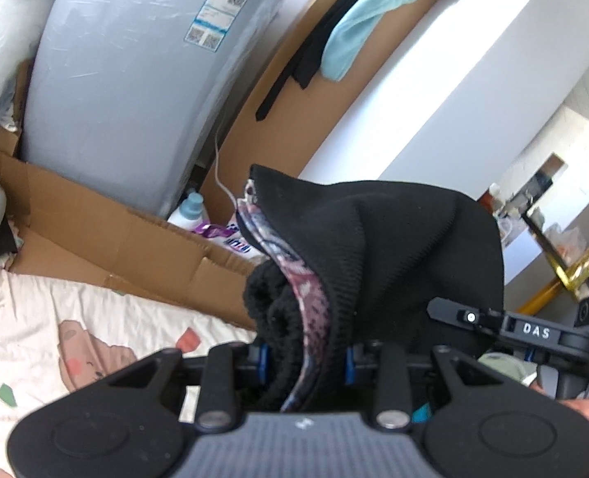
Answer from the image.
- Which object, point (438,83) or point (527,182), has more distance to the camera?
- Point (527,182).
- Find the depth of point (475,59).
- Approx. 38.9 cm.
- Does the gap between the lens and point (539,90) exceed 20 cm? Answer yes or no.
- Yes.
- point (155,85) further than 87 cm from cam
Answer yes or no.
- No.
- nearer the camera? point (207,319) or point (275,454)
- Point (275,454).
